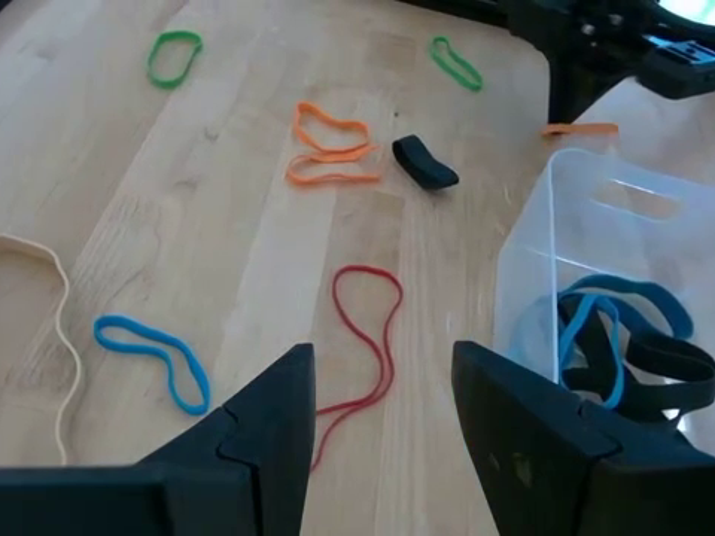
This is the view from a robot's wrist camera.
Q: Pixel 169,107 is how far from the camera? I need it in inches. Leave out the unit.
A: 14.1
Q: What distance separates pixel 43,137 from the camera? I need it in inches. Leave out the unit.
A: 12.5
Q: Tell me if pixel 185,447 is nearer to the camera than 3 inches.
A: yes
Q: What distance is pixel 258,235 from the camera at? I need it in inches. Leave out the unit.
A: 12.1
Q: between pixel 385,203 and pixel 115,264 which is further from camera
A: pixel 385,203
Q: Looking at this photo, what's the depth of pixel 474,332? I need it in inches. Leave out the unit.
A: 11.9
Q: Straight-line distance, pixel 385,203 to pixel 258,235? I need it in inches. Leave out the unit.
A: 3.7
